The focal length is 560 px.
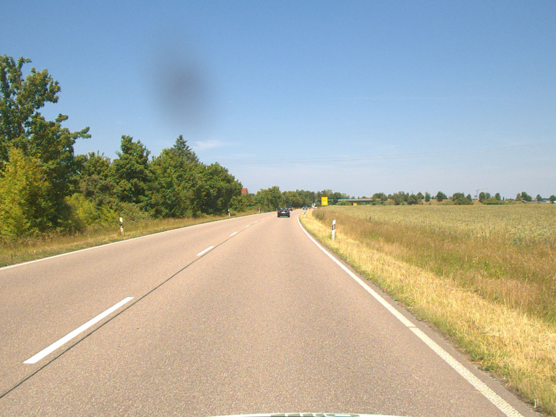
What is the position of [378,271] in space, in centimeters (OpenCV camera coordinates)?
(226, 136, 1260)

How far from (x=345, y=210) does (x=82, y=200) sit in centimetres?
4821

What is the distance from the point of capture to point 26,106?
27.5 metres

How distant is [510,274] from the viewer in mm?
12549

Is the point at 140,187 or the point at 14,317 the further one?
the point at 140,187

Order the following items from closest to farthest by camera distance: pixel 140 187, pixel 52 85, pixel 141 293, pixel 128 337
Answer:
pixel 128 337
pixel 141 293
pixel 52 85
pixel 140 187

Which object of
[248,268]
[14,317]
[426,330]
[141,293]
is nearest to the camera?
[426,330]

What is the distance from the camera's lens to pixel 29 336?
6.58 m

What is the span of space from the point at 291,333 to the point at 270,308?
5.60 feet

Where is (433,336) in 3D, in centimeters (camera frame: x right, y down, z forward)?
(187, 146, 673)

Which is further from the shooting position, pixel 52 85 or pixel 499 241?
pixel 52 85

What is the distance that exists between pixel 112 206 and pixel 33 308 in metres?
30.1

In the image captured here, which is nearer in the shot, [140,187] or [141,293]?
[141,293]

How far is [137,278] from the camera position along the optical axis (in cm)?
1166

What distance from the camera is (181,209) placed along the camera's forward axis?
57797 millimetres

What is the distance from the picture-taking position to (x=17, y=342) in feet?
20.3

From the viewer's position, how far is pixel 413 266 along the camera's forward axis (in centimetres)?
1547

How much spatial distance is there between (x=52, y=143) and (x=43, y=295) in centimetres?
1863

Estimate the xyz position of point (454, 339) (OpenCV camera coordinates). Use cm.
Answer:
(206, 146, 654)

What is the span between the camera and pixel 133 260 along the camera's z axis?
15782 millimetres

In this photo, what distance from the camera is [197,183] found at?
2633 inches

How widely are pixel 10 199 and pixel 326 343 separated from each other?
20.3 meters

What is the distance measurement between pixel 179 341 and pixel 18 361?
169 centimetres
